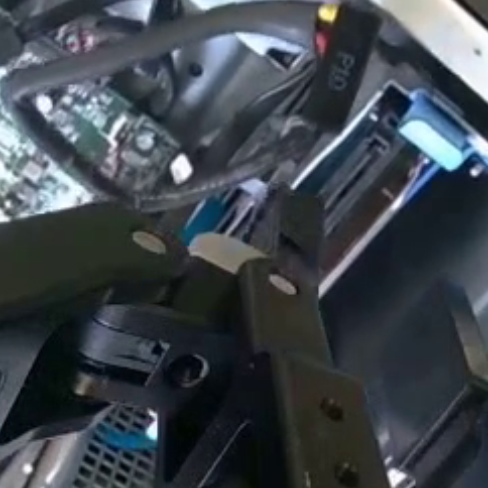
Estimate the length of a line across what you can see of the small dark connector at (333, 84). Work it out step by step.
Actual size: about 2.3 cm
Opposite edges: (319, 128), (359, 8)
Size in the image = sqrt((359 - 319)^2 + (128 - 8)^2) = 126 px
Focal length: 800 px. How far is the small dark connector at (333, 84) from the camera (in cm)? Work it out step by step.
Depth = focal length * actual size / size in the image = 800 * 2.3 / 126 = 14.6 cm
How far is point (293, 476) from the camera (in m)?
0.078
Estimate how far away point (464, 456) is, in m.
0.121
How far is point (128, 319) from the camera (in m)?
0.100
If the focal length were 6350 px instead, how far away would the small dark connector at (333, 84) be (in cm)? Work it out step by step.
Depth = focal length * actual size / size in the image = 6350 * 2.3 / 126 = 115.9 cm
